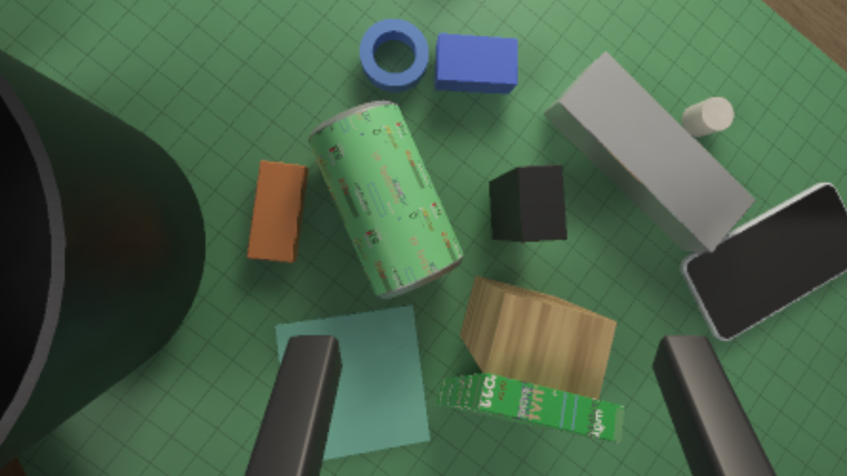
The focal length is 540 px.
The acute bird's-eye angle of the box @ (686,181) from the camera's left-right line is 43°.
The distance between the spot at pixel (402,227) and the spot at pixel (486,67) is 5.3 inches.
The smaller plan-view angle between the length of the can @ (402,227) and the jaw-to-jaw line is 66°.
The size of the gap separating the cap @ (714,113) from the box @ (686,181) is 0.8 inches.
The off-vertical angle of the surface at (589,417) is 73°.
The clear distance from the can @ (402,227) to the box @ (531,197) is 1.1 inches.
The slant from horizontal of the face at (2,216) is 0°.
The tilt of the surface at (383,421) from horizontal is 0°.
